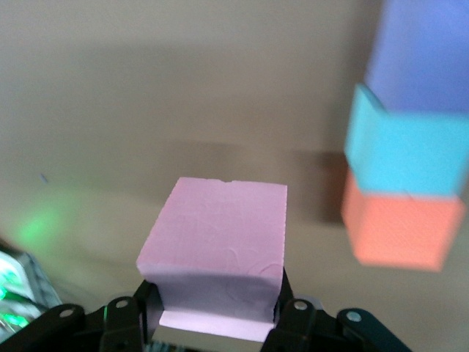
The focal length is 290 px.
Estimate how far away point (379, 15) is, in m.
0.187
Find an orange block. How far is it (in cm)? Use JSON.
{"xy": [406, 231], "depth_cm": 20.9}
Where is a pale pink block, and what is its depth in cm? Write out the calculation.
Position in the image: (212, 252)
Endpoints: (147, 239), (283, 254)
Size in pixels = √((283 - 147)² + (254 - 239)²) = 137 px
Physical size ≈ 5.9 cm
Distance = focal length × physical size / size in pixels = 290 × 5.9 / 137 = 12.5 cm
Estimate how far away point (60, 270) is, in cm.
41.9
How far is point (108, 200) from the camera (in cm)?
32.2
